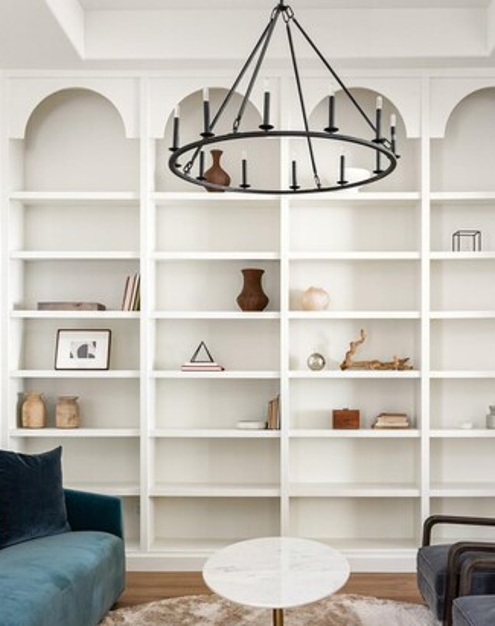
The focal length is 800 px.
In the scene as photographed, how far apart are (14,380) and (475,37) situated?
11.5 feet

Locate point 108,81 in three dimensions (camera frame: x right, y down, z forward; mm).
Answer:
(-864, -1446, 5135)

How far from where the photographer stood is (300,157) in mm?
5295

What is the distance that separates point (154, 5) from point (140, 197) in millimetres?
1113

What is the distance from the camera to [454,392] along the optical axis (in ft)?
17.1

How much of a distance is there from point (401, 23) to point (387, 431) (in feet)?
8.03

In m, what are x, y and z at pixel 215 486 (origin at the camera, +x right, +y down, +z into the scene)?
(-0.20, 1.12, 5.08)

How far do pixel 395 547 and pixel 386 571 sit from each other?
0.20 metres

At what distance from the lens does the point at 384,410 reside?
5228 millimetres

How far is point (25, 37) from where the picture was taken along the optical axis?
4.57 metres

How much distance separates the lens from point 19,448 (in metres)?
5.11

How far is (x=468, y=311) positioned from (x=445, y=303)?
269 mm

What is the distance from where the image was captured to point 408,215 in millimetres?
5315

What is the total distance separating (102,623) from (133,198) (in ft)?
8.38

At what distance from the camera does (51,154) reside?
214 inches

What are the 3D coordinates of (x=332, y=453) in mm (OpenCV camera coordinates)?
(569, 934, 5218)

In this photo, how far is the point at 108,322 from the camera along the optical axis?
5.33 metres

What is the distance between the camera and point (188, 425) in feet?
17.3
